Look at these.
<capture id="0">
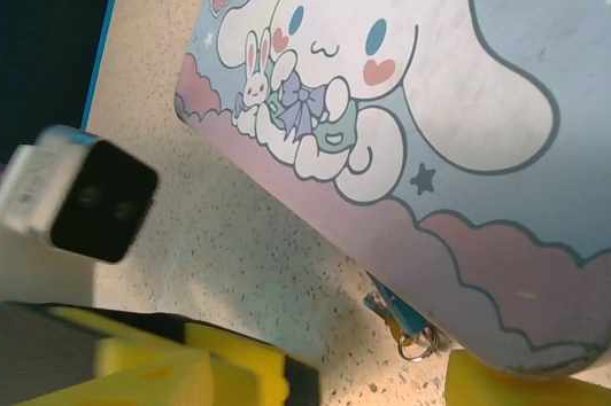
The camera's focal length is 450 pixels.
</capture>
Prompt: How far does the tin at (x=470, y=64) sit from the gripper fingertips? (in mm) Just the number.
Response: 66

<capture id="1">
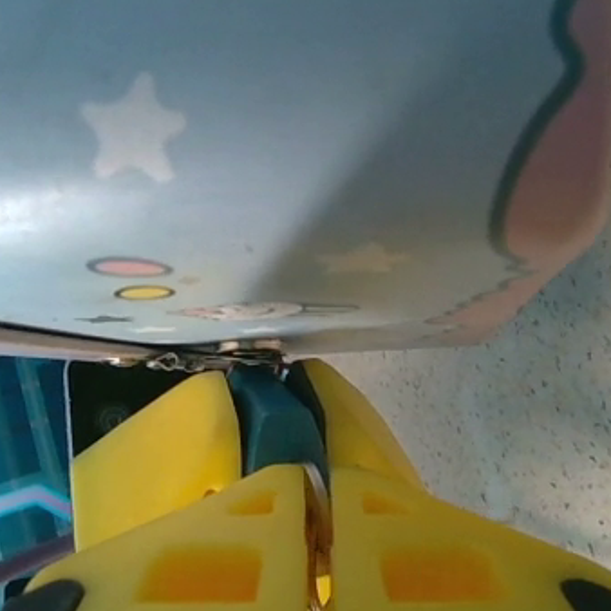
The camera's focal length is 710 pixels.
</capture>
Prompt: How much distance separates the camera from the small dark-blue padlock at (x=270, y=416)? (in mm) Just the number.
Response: 98

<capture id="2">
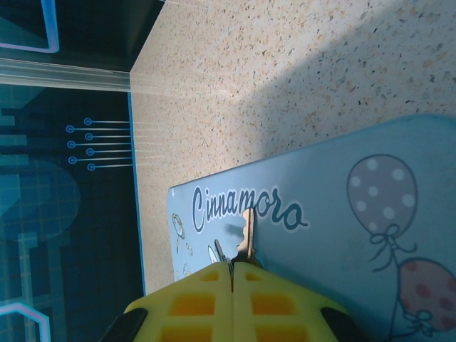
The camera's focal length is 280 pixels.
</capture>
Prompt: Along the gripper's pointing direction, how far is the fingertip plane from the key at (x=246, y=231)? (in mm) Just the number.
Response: 15

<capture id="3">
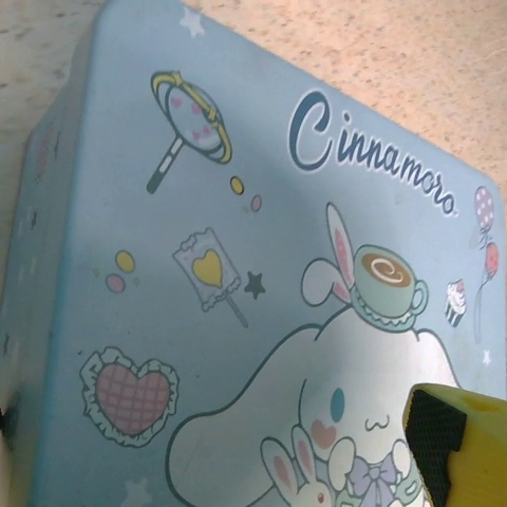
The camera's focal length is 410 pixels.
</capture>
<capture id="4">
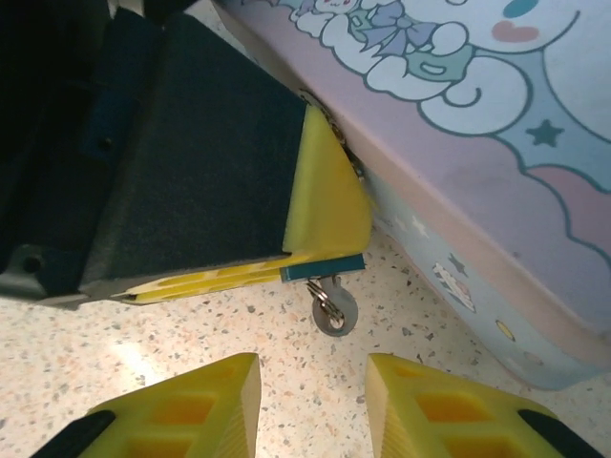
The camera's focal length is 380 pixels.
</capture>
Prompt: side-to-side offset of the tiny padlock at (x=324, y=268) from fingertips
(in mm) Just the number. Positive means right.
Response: +3

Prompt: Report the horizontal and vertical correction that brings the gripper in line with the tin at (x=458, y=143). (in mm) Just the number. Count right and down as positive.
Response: [+29, -55]

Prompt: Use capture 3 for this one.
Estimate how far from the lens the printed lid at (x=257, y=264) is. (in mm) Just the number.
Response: 97

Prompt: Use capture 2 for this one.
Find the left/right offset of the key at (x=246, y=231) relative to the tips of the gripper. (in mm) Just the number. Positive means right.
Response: +5

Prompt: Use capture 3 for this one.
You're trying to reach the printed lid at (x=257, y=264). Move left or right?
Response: right

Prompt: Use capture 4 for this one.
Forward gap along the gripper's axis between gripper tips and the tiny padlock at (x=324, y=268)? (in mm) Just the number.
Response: 17

